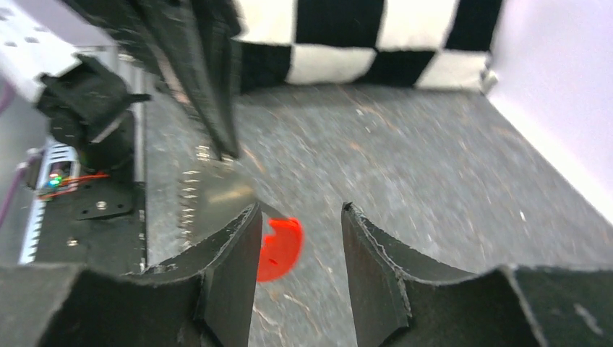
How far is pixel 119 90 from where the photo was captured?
1.201ft

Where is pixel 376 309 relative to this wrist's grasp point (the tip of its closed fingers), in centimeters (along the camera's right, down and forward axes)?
(1.9, 1.7, -7.2)

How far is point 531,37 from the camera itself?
615 mm

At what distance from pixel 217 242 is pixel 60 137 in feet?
1.205

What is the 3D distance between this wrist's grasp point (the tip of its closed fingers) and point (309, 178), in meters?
0.334

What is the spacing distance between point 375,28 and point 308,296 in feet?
1.399

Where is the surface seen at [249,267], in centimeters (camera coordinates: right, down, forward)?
(-2.0, 3.3, 11.2)

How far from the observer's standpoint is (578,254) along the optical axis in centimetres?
46.5

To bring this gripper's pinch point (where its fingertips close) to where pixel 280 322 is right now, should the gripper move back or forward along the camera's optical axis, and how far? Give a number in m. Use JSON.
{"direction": "forward", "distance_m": 0.199}

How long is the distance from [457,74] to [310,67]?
0.329m

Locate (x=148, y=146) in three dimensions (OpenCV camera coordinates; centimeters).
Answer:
(-24.1, -4.3, 47.9)

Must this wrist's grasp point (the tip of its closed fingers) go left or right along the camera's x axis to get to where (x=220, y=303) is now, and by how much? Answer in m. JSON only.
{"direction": "left", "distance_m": 0.018}

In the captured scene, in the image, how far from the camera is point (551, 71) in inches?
23.23

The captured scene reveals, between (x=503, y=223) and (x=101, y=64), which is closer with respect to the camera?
(x=101, y=64)

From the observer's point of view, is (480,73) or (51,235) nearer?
(51,235)

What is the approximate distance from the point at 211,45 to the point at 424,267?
6.23 inches

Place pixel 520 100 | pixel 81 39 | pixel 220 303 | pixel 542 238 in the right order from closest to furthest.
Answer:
pixel 220 303
pixel 542 238
pixel 81 39
pixel 520 100

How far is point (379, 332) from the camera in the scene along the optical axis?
74 mm

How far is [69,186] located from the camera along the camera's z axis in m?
0.409

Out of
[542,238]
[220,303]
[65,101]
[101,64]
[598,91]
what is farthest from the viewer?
[598,91]

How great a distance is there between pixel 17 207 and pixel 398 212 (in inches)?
19.93

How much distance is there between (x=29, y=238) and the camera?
0.365m

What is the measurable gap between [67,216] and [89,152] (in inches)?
3.27

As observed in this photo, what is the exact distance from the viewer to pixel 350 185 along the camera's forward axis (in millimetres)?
487

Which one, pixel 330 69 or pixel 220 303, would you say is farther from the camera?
pixel 330 69

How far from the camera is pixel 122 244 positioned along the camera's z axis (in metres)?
0.376

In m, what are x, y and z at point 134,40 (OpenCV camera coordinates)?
(-0.079, -0.062, 0.144)
